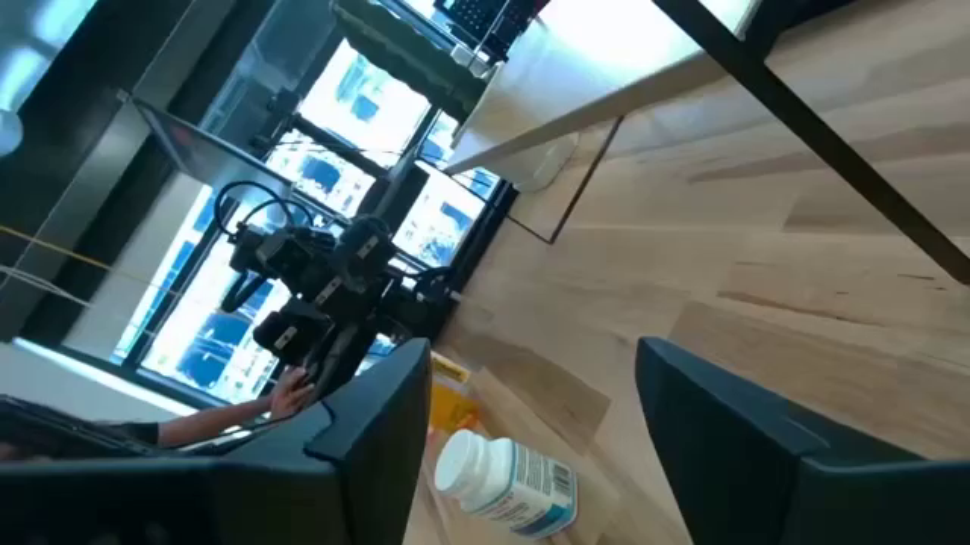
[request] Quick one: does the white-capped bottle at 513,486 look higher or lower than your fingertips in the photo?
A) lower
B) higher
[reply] A
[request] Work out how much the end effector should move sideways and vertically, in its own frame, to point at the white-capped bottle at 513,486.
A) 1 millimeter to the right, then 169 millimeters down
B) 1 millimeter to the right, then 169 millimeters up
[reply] A
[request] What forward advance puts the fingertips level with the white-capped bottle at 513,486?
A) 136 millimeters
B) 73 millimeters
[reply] A
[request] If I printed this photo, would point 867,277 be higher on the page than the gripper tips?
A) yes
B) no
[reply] A
